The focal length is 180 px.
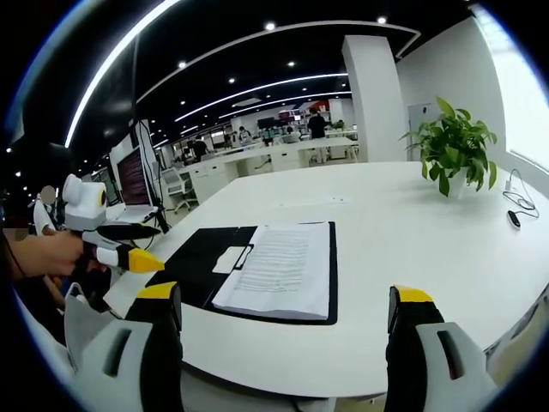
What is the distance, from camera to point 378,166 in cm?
95.2

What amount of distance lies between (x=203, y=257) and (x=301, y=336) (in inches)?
13.90

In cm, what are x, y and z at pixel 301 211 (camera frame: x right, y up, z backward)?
(6.9, -0.2, -61.5)

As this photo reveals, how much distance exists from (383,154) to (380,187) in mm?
2263

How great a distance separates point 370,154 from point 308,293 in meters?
2.750

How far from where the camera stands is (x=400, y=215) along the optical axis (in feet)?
1.505

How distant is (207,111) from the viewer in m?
5.223

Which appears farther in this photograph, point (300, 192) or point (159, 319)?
point (300, 192)

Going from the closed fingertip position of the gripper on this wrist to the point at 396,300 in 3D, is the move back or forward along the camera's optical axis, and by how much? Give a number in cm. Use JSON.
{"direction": "back", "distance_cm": 5.1}

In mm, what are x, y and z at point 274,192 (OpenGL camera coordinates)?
(-34, 85, -847)

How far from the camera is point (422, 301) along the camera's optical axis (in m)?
0.064

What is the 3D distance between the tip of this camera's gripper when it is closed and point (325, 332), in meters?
0.169

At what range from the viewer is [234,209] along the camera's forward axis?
749mm

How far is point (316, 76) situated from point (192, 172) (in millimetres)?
4181

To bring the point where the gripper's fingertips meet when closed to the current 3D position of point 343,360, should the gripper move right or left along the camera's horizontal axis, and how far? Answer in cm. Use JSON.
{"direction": "right", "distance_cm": 8.1}

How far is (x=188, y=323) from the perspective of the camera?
0.267 meters

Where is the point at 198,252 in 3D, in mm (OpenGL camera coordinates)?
(-248, -126, -493)

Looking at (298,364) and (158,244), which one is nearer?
(298,364)

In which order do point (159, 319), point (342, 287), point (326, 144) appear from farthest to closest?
1. point (326, 144)
2. point (342, 287)
3. point (159, 319)

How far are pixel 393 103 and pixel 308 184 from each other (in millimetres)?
2479

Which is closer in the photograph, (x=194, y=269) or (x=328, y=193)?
(x=194, y=269)

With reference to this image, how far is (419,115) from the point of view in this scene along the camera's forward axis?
84.73 inches

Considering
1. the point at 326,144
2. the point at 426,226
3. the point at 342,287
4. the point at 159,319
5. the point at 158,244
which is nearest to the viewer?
the point at 159,319

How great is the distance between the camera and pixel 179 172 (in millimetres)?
2972

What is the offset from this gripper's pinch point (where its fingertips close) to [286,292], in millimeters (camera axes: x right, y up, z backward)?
(5, -83, -175)

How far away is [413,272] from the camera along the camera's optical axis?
0.892 feet

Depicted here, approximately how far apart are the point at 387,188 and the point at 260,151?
8.353 feet
